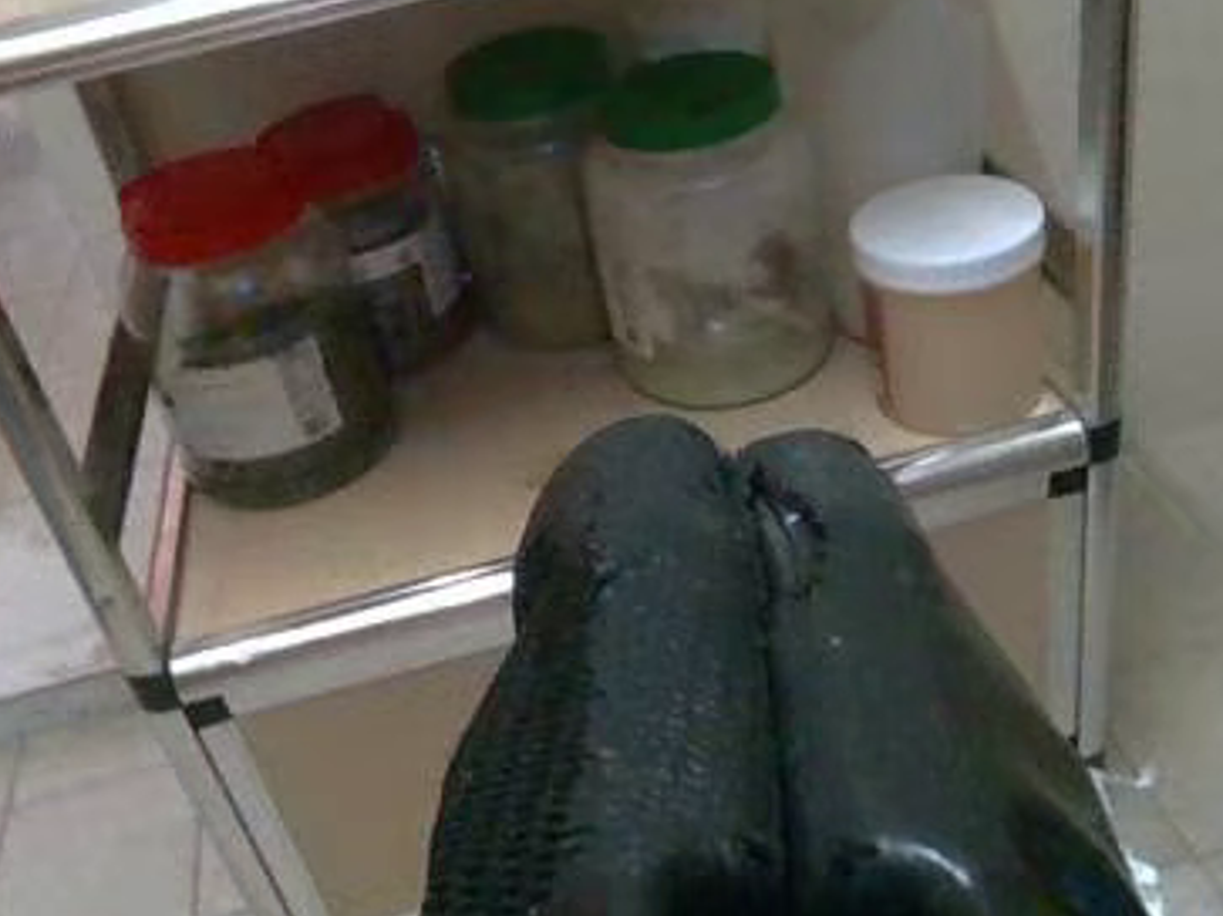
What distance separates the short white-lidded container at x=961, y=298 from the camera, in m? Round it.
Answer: 0.74 meters.
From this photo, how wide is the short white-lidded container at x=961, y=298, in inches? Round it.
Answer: 4 inches.
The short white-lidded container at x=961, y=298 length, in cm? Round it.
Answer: 15 centimeters.
